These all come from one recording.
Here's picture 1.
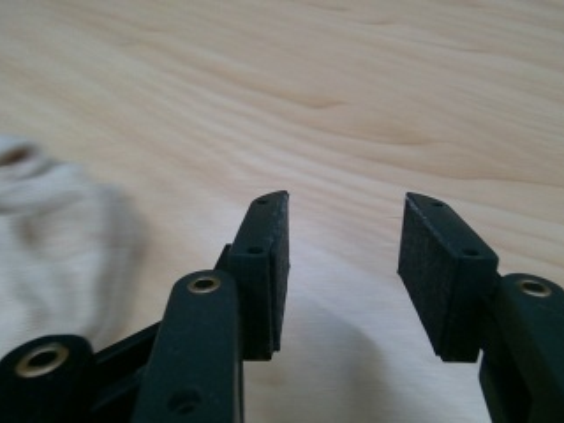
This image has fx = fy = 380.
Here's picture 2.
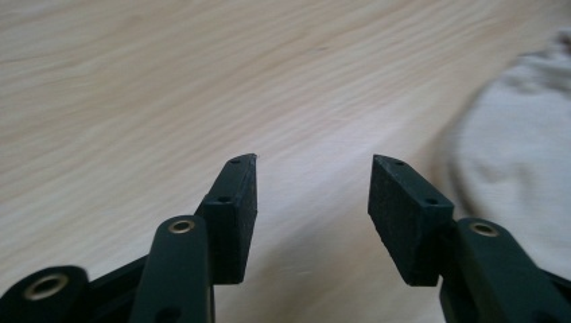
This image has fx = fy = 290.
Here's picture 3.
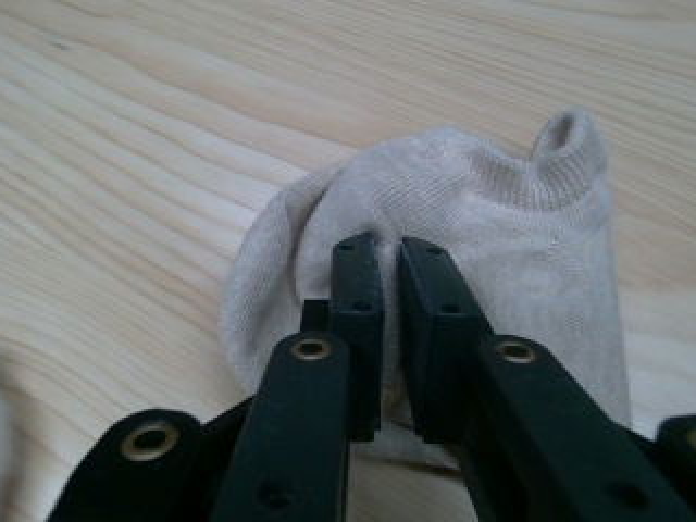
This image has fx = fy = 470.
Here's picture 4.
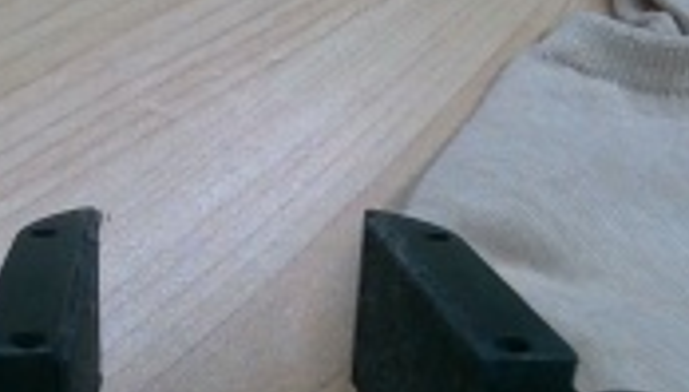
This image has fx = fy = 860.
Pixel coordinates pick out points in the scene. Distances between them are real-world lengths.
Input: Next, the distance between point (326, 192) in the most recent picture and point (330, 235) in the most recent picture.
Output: Estimated: 1.0 centimeters.
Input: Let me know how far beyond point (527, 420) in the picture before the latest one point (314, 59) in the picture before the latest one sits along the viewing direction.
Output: Around 10.7 centimeters, I think.
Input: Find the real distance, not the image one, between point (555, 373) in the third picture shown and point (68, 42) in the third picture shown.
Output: Roughly 19.3 centimeters.
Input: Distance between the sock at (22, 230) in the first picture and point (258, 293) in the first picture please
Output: Around 11.1 centimeters.
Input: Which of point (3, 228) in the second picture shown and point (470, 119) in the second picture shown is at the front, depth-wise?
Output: Going with point (3, 228) in the second picture shown.
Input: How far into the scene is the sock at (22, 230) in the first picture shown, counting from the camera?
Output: The camera is 14.3 centimeters from the sock at (22, 230) in the first picture shown.
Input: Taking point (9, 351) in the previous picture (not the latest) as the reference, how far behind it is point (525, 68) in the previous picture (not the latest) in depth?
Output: 4.6 centimeters, approximately.
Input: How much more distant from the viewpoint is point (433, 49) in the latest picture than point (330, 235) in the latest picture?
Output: 3.5 centimeters, approximately.
